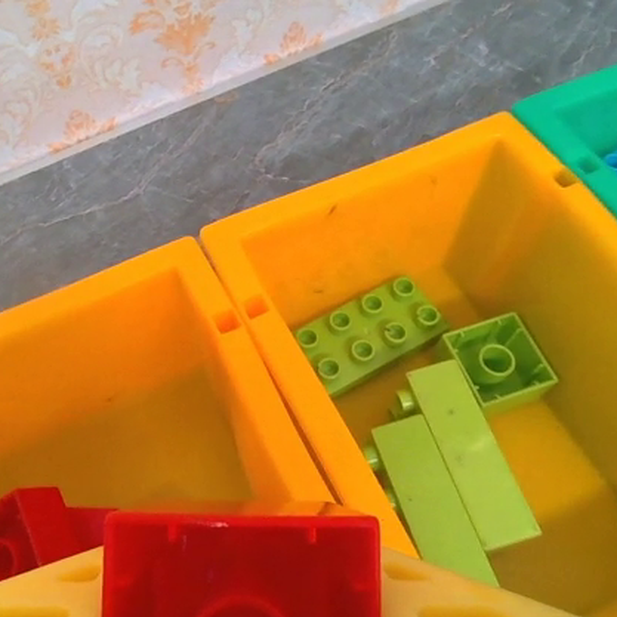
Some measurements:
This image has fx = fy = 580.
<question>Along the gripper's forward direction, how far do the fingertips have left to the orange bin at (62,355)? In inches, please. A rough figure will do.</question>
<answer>4 inches</answer>
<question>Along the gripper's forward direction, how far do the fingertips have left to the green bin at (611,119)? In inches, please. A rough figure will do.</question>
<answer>7 inches</answer>
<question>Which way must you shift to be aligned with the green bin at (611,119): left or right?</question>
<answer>right</answer>
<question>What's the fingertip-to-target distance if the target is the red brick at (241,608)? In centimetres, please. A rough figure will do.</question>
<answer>3 centimetres</answer>
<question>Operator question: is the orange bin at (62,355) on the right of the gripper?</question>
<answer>no</answer>
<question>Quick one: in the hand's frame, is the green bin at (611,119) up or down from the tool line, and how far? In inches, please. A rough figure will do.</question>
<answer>up: 2 inches</answer>
